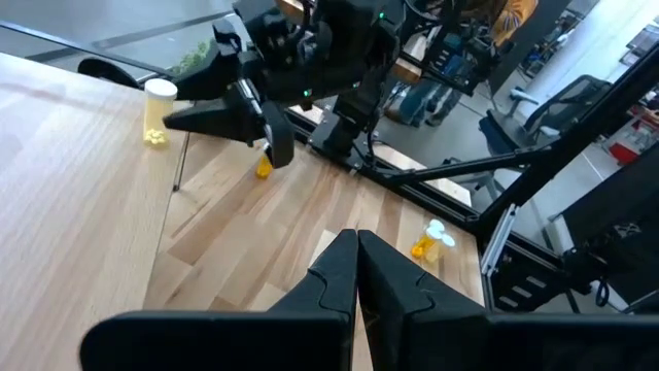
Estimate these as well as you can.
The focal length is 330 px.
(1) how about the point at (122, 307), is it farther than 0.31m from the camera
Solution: no
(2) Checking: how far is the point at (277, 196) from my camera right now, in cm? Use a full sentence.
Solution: The estimated depth of the point at (277, 196) from the camera is 57cm.
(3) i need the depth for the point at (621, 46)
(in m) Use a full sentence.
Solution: The point at (621, 46) has a depth from the camera of 3.32m.
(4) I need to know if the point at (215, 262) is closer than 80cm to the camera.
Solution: yes
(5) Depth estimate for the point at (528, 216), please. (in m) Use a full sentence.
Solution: The depth of the point at (528, 216) is 2.78m.
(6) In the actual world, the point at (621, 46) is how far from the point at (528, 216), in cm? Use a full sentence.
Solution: The real-world distance between the point at (621, 46) and the point at (528, 216) is approximately 216cm.
